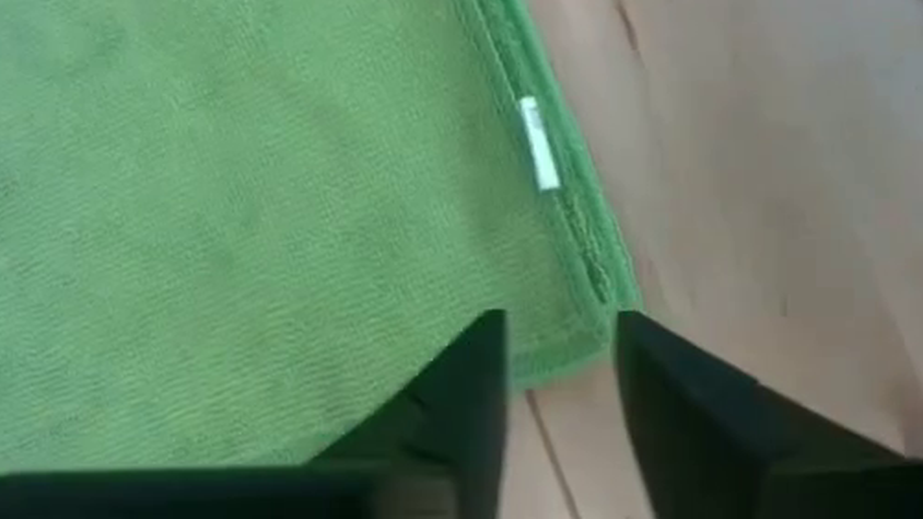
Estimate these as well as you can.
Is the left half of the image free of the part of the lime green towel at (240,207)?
No

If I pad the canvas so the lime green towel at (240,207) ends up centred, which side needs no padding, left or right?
Right

